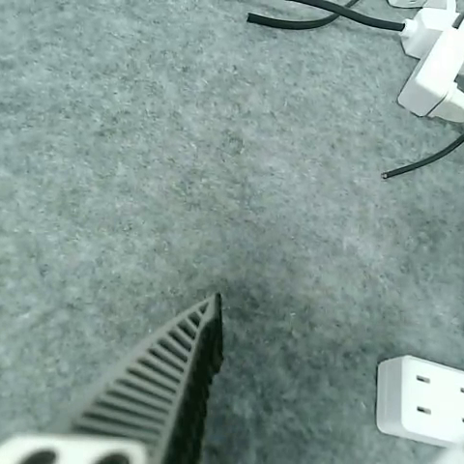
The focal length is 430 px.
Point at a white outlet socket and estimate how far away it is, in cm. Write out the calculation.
Location: (433, 398)
Opposite edges: (422, 441), (441, 364)
Size in pixels = √((441 - 422)² + (441 - 364)²) = 79 px
Physical size ≈ 3.1 cm
Distance from the camera = focal length × physical size / size in pixels = 430 × 3.1 / 79 = 16.9 cm
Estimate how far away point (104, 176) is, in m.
0.186
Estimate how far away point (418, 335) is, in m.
0.208
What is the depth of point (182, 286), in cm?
17.7
